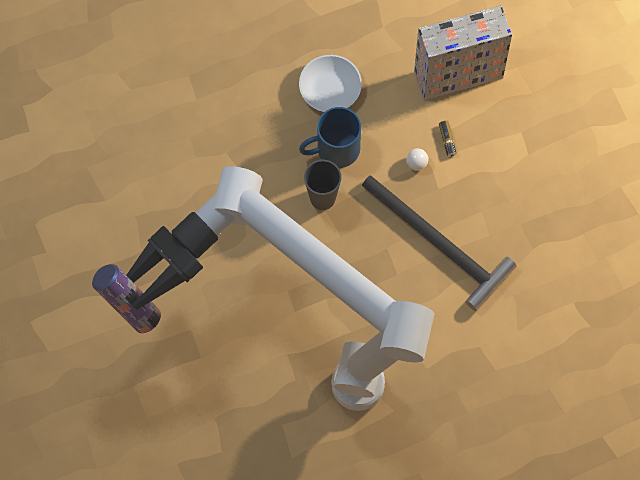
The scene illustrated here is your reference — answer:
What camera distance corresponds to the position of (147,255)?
132.22 inches

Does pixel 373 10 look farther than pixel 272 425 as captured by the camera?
Yes

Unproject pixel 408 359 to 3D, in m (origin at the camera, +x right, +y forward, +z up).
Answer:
(0.138, 3.134, -0.187)

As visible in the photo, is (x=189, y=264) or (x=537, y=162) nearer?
(x=189, y=264)

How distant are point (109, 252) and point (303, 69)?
19.25 inches

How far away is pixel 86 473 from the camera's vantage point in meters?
3.461

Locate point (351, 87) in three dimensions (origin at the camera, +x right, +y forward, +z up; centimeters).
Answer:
(5.8, 368.3, 28.0)

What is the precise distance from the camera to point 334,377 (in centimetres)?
347.9

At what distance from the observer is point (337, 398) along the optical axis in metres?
3.480

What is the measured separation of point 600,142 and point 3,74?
1.104 meters

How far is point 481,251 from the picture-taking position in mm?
3589

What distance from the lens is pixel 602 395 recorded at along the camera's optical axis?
350.2 cm

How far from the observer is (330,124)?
11.918 ft

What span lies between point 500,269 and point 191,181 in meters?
0.581

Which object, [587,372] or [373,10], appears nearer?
[587,372]

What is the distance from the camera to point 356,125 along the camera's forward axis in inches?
141.68

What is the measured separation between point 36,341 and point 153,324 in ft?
0.963

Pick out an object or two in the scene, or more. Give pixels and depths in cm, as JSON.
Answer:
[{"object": "cup", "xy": [322, 183], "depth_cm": 361.2}, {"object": "box", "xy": [462, 52], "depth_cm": 352.3}]
